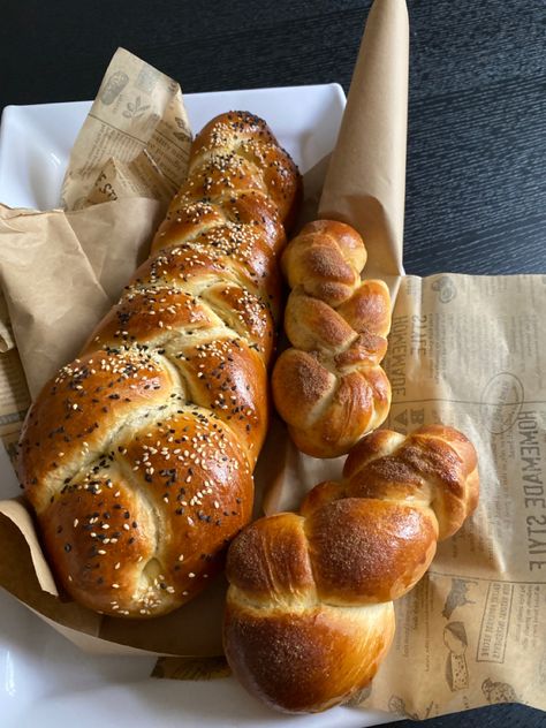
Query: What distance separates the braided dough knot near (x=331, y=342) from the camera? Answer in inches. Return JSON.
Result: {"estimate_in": 23.1}
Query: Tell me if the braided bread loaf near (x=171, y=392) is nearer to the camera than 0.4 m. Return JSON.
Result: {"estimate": false}
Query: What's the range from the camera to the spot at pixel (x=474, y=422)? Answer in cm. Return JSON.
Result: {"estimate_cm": 58.8}
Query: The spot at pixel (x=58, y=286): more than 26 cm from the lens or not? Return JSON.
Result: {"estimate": true}
